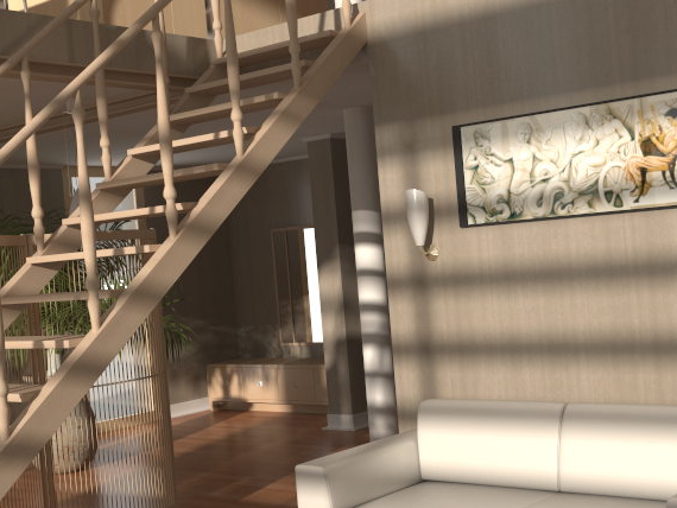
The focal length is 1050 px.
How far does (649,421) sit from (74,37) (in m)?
3.30

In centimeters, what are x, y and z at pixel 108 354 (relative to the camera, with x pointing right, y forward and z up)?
(-87, 402, -38)

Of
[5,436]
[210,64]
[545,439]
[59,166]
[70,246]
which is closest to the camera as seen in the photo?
[5,436]

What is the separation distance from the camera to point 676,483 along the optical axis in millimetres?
3902

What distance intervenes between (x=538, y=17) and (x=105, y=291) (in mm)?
2263

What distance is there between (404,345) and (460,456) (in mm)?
907

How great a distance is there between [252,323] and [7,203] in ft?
9.33

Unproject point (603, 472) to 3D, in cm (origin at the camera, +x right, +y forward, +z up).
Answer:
(104, 409, -86)

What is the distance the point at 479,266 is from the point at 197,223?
141 cm

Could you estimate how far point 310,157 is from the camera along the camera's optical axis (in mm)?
8664

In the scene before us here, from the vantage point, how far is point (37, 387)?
4.00 metres

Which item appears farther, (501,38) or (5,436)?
(501,38)

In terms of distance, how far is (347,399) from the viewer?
8.54 m

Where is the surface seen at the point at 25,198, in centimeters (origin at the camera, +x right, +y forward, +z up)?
(-266, 904, 47)

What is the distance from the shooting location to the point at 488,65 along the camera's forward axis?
4.92 meters

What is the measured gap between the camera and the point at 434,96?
513 centimetres

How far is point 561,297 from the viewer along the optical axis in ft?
15.5

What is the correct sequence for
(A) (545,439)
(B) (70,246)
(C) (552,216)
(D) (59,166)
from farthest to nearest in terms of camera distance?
(D) (59,166), (B) (70,246), (C) (552,216), (A) (545,439)

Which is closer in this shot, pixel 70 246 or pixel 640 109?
pixel 640 109

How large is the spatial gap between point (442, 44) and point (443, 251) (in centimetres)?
100

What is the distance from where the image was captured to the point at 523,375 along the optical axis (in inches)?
192

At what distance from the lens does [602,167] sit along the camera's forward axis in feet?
15.0
